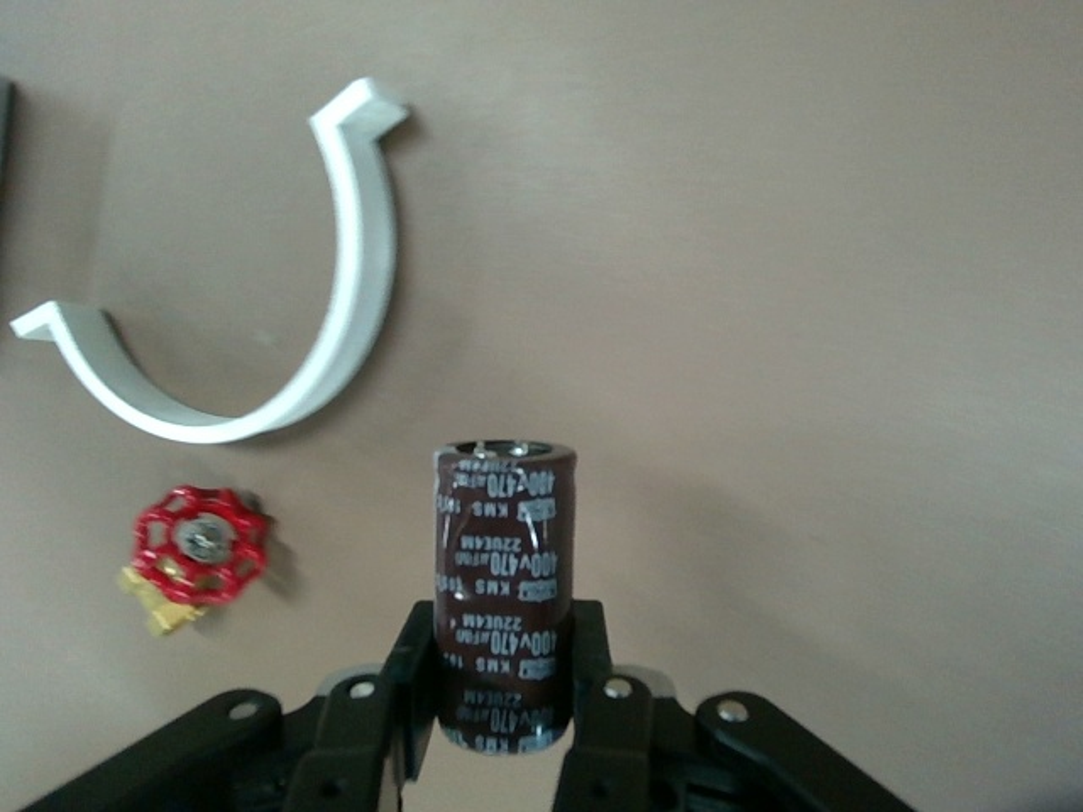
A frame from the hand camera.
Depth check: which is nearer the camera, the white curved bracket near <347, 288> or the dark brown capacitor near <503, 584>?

The dark brown capacitor is closer.

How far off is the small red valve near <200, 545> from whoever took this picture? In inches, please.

Around 10.3 in.

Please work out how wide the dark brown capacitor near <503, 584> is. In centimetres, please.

Close to 2.8 cm.

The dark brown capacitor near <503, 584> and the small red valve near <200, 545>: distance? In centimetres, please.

18.9 cm

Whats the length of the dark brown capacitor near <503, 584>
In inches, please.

2.4 in or so.

